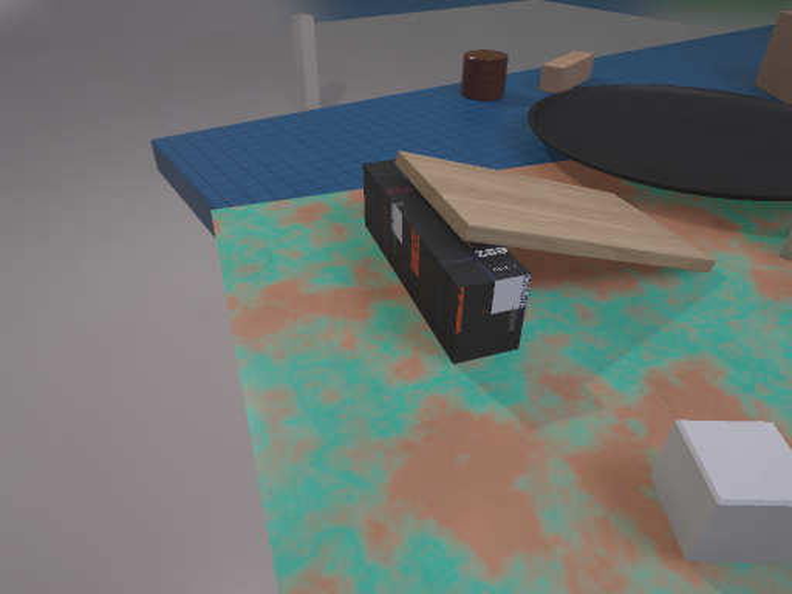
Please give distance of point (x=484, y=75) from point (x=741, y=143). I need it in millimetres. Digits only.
238

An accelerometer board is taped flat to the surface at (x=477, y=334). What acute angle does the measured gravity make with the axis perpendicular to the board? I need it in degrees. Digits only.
90

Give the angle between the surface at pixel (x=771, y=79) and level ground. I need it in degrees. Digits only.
90

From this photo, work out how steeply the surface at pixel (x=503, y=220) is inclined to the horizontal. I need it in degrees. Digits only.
17

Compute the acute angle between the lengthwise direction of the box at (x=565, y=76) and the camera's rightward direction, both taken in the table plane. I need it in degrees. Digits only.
53

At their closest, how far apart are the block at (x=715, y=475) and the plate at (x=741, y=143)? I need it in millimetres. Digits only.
209

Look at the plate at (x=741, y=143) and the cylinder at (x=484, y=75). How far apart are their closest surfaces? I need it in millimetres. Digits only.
66

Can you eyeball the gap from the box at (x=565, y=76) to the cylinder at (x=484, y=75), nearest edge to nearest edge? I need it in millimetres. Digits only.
43

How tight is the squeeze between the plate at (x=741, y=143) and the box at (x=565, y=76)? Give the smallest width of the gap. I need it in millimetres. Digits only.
48

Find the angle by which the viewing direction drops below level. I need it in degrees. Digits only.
35

